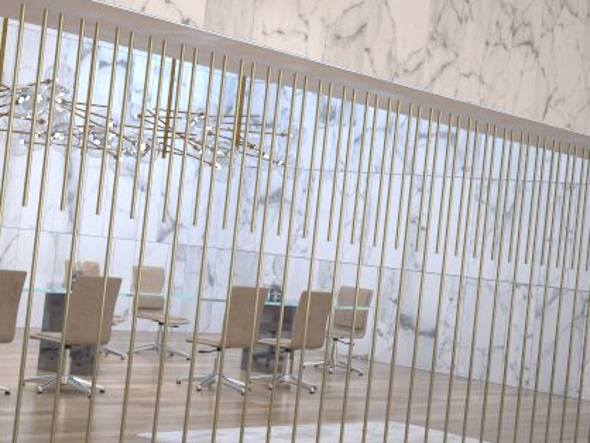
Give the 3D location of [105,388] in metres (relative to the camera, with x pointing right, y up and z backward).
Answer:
(-1.65, -1.45, -10.80)

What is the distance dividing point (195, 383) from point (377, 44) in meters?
5.24

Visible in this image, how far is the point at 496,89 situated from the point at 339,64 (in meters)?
1.72

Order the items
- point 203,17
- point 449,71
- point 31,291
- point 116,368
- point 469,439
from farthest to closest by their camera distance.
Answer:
point 116,368, point 469,439, point 449,71, point 203,17, point 31,291

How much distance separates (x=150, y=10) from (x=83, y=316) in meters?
4.41

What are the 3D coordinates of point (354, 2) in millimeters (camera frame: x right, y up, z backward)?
(354, 1310, -7511)

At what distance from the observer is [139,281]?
670 cm

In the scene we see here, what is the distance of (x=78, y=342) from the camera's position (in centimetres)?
1014

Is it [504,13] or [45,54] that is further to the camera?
[45,54]

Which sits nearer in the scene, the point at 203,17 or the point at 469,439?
the point at 203,17

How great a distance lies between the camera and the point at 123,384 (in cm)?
1124

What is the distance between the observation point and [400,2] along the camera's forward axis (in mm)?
7848

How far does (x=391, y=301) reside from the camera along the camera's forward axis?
16.7 metres

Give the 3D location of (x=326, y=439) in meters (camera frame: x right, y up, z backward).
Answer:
(0.23, -1.60, -9.29)

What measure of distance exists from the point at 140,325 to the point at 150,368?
14.9ft

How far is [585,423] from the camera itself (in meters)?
12.4

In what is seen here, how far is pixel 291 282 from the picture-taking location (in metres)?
17.8

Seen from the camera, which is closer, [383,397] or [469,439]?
[469,439]

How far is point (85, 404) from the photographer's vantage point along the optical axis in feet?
32.0

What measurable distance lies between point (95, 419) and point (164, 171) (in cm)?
862

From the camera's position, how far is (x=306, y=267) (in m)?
17.7

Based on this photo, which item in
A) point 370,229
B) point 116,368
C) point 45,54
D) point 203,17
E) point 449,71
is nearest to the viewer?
point 203,17

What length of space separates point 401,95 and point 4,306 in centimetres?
347
